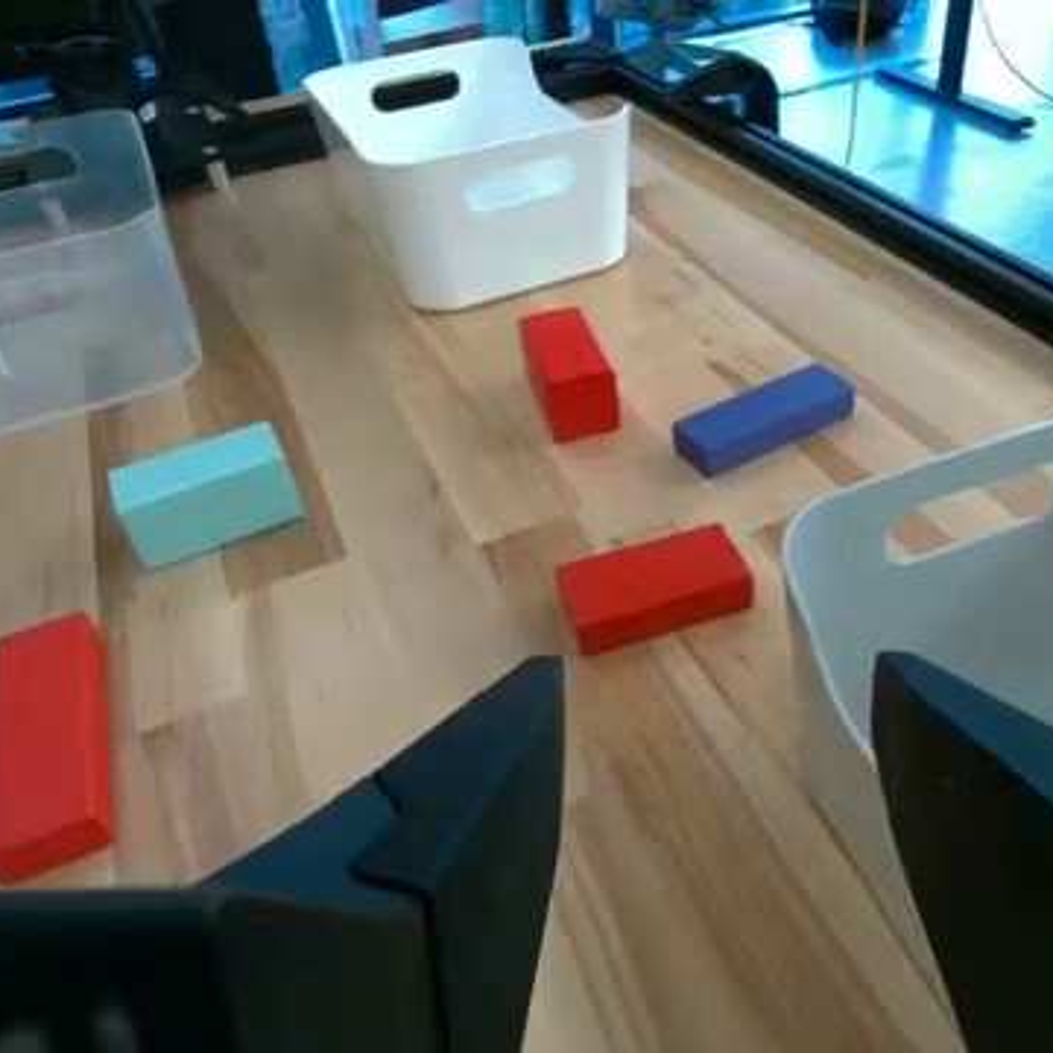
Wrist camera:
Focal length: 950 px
To pick up the teal block at (209, 492), how wide is it across (centimeters)? Return JSON.

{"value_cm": 4}

What width must the gripper clear to close on the red block at (639, 589) (centimeters)? Return JSON.

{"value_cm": 3}

how far away is the teal block at (209, 492) from the camera in this shot
Use centimeters. Return JSON.

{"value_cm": 35}

How long is the red block at (639, 589) please (centimeters)? Return JSON.

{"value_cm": 6}

